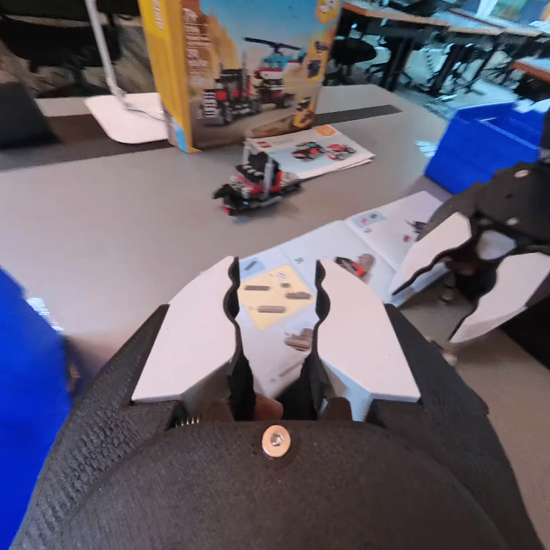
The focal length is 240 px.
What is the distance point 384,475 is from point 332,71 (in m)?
3.719

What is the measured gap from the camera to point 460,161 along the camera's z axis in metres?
0.373

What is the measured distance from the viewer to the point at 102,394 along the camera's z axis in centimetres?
6.2

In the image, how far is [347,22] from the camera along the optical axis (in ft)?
6.988

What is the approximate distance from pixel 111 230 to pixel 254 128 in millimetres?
277

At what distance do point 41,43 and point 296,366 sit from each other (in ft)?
6.494

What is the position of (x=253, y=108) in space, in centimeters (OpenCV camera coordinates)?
(-3.3, -25.7, 36.9)

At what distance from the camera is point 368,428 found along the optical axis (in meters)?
0.051

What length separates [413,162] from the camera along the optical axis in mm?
458

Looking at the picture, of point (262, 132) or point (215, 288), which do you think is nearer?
point (215, 288)

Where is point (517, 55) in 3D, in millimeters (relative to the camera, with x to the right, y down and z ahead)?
(3731, -3394, 3644)

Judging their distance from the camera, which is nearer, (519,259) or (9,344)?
(9,344)

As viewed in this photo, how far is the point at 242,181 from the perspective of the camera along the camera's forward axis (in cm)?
28.1

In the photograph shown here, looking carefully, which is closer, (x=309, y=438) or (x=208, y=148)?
(x=309, y=438)

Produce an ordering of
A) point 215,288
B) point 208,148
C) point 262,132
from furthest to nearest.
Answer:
point 262,132
point 208,148
point 215,288

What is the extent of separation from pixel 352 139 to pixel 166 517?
56.5 centimetres

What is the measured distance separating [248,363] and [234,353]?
0.127 metres

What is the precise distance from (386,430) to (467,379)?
0.740 feet

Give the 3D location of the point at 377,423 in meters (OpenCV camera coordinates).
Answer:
(0.026, 0.037, 0.059)

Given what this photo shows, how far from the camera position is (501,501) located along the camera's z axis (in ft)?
0.143

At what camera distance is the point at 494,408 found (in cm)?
19.8

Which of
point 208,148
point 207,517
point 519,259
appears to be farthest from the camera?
point 208,148

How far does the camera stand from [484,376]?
21.3 centimetres
